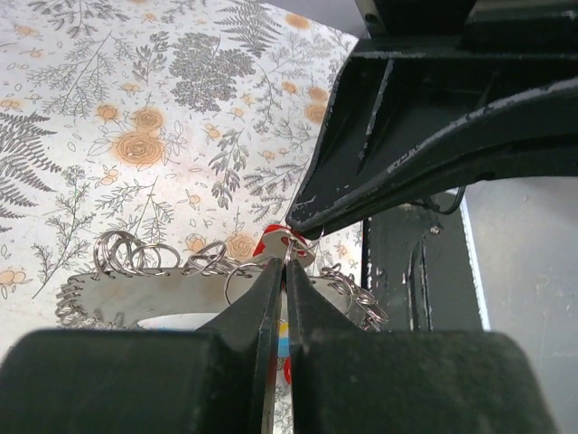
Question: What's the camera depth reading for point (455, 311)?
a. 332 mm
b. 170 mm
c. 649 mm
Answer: a. 332 mm

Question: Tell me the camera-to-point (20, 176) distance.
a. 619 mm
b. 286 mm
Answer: b. 286 mm

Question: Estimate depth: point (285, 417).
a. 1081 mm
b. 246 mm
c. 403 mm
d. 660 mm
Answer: b. 246 mm

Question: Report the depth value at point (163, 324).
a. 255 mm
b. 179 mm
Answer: a. 255 mm

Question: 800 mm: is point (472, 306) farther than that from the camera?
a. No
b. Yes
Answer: a. No

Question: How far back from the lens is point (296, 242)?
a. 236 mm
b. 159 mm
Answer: b. 159 mm

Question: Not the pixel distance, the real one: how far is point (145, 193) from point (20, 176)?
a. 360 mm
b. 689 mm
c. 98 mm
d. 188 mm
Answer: c. 98 mm

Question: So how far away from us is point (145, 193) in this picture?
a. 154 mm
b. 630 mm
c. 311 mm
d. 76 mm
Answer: c. 311 mm

